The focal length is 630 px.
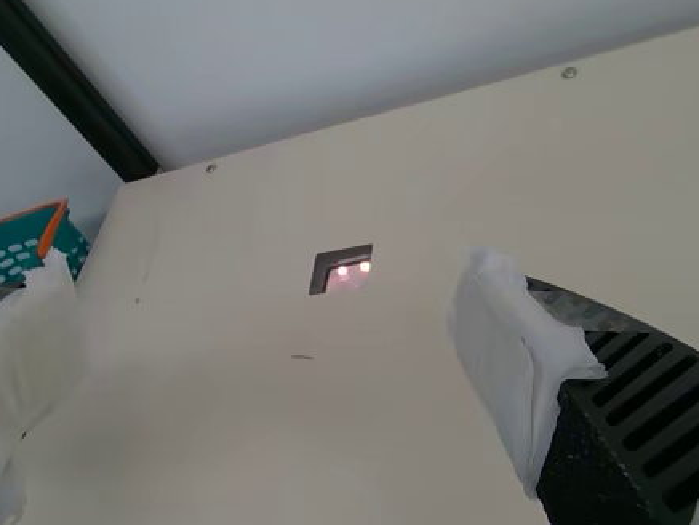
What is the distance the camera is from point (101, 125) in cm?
84.2

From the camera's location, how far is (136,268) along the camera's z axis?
2.511ft

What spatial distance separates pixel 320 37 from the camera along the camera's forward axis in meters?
0.74

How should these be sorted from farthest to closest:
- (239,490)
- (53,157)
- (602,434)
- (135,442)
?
(53,157) > (135,442) > (239,490) > (602,434)

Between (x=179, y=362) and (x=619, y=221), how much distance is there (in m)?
0.43

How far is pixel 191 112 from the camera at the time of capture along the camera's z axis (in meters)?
0.85

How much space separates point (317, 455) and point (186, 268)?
1.028 feet

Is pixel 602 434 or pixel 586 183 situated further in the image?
pixel 586 183

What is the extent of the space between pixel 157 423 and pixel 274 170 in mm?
331

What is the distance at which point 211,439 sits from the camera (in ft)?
1.83

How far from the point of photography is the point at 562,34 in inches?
27.33

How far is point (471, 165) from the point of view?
24.77 inches

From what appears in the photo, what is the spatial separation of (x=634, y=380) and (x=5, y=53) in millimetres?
910

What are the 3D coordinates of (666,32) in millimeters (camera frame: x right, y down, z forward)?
(323, -234, 676)

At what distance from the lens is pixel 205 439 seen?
0.56 meters

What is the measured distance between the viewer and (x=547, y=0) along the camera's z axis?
669mm

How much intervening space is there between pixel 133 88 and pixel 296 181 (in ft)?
0.94

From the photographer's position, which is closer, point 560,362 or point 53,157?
point 560,362

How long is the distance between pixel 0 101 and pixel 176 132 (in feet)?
0.83

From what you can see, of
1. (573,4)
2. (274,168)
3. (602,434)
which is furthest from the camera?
(274,168)

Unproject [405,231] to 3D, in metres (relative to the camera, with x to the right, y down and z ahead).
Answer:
(0.053, -0.029, 0.613)

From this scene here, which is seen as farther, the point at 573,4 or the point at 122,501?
the point at 573,4

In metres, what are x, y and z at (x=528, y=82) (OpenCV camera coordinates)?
(0.182, -0.184, 0.667)
